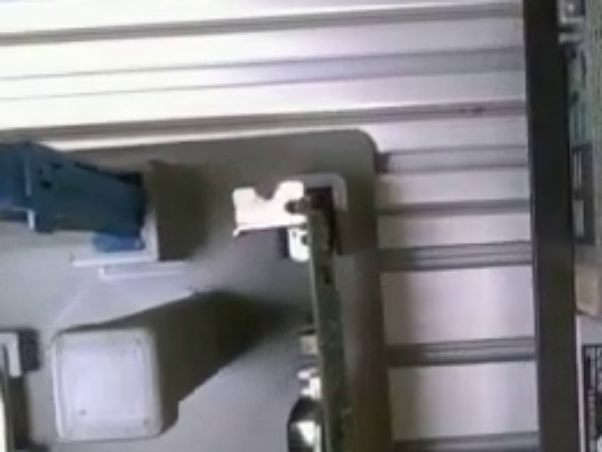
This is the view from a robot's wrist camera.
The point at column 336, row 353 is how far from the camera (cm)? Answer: It's roughly 31.7 cm from the lens.
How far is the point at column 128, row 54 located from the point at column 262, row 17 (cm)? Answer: About 5.7 cm, straight-line.
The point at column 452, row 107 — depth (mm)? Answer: About 371 mm.
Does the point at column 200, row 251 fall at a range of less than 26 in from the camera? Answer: yes
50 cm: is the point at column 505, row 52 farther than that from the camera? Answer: no
